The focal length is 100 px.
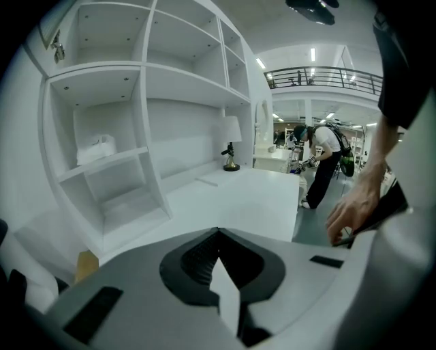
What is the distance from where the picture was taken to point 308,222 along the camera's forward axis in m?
1.08

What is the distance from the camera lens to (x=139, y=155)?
0.42 metres

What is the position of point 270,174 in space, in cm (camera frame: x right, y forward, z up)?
(38.2, 70.8, -0.1)

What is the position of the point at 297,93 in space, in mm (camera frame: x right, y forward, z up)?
(3411, 3027, 3463)

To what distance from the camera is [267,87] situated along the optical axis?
1776mm

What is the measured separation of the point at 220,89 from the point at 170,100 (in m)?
0.30

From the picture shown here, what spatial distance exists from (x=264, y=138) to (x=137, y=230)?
6.333ft

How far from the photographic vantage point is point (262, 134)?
1583 millimetres

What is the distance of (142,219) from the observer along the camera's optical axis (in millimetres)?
339

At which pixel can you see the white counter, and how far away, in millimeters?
(224, 199), 472 millimeters

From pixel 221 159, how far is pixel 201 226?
67.4 centimetres

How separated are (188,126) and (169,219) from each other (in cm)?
57.4

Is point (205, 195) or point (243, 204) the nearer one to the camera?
point (243, 204)

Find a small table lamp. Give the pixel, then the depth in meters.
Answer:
(230, 136), 0.717 meters

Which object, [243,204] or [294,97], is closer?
[243,204]

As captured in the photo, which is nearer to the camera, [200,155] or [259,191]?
[259,191]

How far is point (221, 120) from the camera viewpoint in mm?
724

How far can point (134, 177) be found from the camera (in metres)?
0.45

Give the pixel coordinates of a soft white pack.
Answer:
(95, 147)

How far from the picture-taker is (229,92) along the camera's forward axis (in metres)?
0.50
